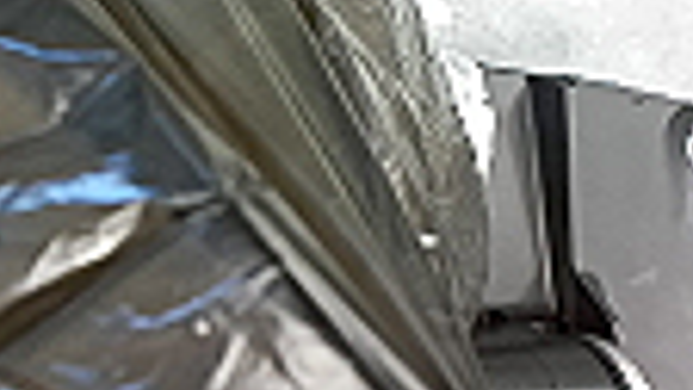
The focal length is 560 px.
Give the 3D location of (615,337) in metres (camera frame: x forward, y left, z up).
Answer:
(0.535, -0.251, -0.132)

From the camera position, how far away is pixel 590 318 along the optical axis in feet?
1.768

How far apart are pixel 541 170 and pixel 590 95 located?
3.63 inches

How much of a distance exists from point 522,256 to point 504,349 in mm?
128

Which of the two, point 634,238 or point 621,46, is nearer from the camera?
point 634,238

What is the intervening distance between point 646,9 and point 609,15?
6.3cm

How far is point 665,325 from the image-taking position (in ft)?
1.884

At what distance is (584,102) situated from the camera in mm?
566

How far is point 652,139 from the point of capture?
586 millimetres

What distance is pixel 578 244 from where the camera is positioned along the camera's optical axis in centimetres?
54.3

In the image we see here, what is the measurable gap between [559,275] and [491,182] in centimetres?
11.1

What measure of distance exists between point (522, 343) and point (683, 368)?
0.730 feet

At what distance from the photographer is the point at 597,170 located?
56.1 centimetres

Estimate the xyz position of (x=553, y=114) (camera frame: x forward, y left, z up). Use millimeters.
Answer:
(563, -208, 81)

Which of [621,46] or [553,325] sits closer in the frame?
[553,325]

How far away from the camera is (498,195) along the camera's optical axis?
21.85 inches

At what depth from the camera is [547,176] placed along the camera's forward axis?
56.3 centimetres

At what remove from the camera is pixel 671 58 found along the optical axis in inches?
36.90

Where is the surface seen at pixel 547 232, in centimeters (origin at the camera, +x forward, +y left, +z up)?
(56.1, -19.9, -3.6)

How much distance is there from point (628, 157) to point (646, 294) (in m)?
0.137
